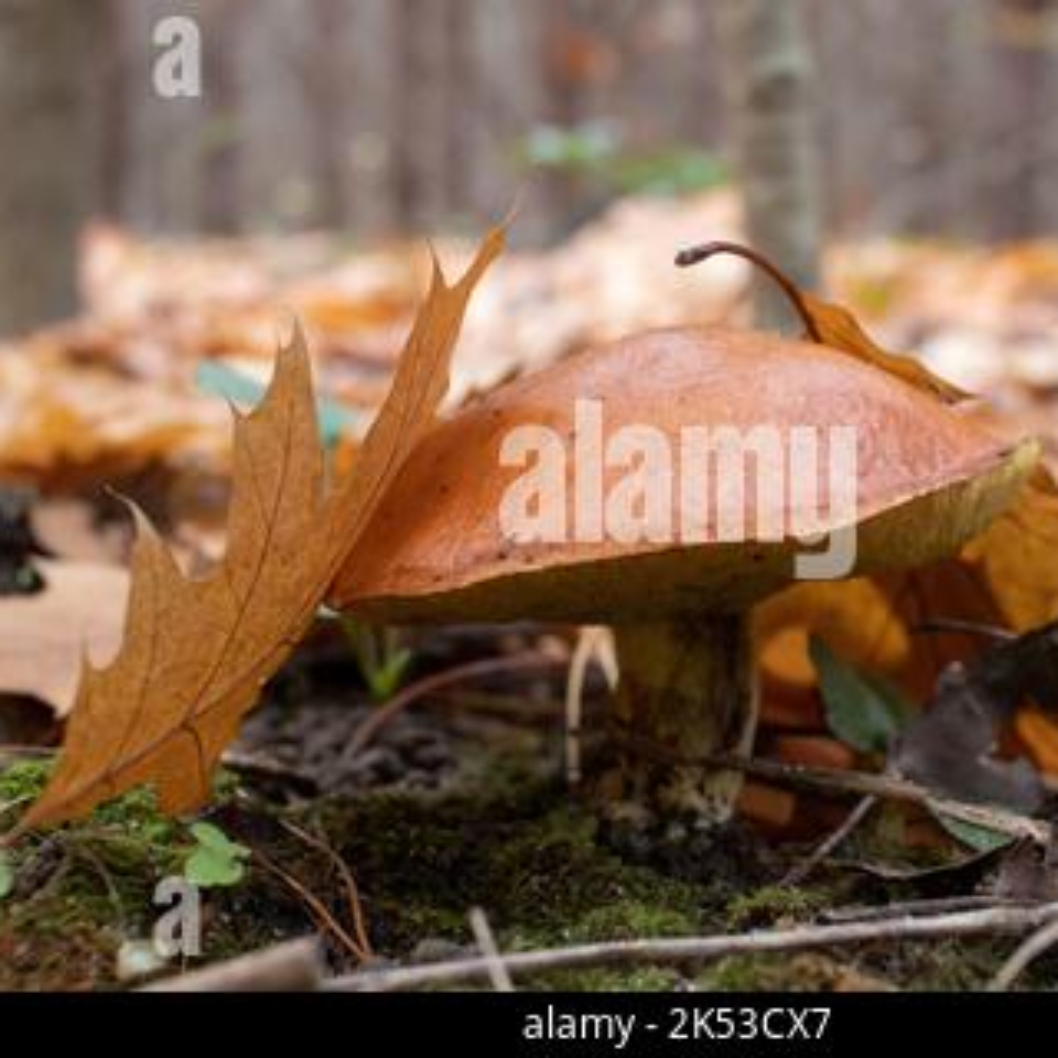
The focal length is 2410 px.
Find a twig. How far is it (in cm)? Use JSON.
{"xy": [742, 940], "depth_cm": 29.9}
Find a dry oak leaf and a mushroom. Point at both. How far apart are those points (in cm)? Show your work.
Dry oak leaf: at (249, 586), depth: about 32.0 cm
Mushroom: at (695, 560), depth: about 32.3 cm
Difference across the image: about 5.9 cm
Depth difference = 32.3 - 32.0 = 0.3 cm
Total distance = sqrt(difference across the image^2 + depth difference^2) = sqrt(5.9^2 + 0.3^2) = 5.9 cm
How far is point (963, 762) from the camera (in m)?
0.381
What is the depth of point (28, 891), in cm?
31.5
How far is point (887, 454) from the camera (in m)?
0.329
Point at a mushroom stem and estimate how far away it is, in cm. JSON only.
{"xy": [686, 712], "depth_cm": 37.4}
